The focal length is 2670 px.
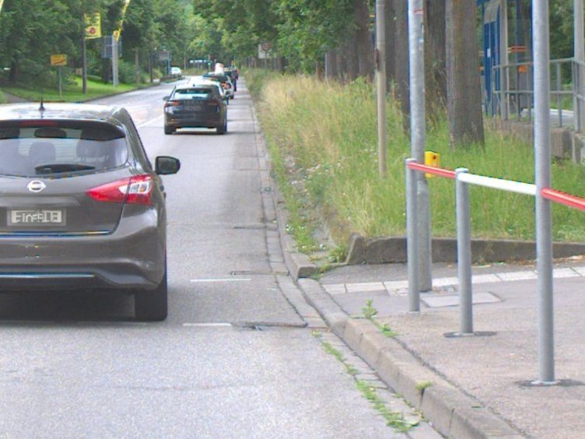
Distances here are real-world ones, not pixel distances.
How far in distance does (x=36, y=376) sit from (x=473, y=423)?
359 centimetres

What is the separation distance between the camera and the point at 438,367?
14.8 metres

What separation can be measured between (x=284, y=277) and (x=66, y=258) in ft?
21.7

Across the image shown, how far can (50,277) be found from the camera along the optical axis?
56.6 feet

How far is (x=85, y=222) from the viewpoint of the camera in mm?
17309

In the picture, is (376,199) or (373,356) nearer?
(373,356)

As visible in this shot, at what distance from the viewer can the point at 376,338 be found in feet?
55.3

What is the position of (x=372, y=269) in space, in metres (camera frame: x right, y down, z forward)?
(0.66, 0.42, 22.35)

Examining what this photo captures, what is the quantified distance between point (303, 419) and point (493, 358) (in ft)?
6.23

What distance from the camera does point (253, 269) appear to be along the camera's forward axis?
24.7m

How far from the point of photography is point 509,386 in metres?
13.7

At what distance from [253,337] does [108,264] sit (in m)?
1.21

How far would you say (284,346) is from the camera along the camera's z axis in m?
17.2

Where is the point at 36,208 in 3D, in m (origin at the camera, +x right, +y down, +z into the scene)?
(-1.67, -0.07, 17.33)

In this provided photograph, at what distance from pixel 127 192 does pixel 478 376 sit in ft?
13.3

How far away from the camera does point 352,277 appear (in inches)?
882

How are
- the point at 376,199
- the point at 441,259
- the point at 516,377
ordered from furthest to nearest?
the point at 376,199 → the point at 441,259 → the point at 516,377

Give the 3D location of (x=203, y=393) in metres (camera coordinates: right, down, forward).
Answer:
(-0.49, 0.94, 14.56)

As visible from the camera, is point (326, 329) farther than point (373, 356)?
Yes

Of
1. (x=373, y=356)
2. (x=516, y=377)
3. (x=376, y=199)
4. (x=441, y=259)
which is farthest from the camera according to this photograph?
(x=376, y=199)

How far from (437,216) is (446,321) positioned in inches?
108

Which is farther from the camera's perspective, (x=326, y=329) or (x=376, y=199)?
(x=376, y=199)

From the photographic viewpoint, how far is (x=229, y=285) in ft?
73.9
